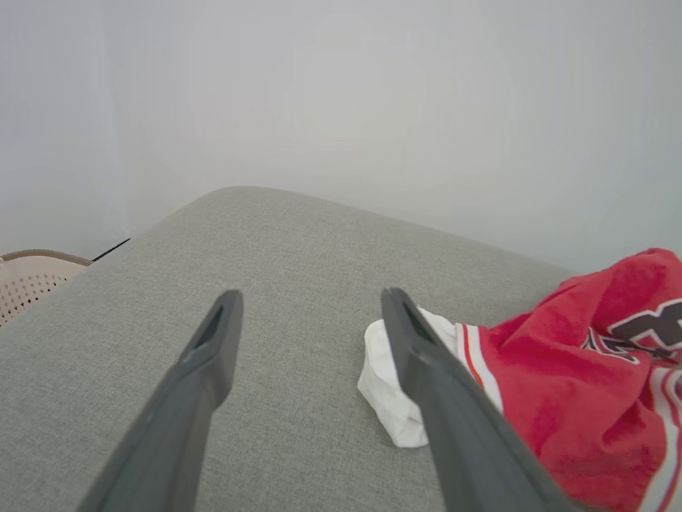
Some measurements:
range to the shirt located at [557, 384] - 0.207 m.
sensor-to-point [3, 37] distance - 0.481 m.
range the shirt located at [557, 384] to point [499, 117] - 0.476 m.
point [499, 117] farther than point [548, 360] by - 0.327 m.
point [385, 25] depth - 0.524 m.
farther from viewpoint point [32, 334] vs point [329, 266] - Point [329, 266].
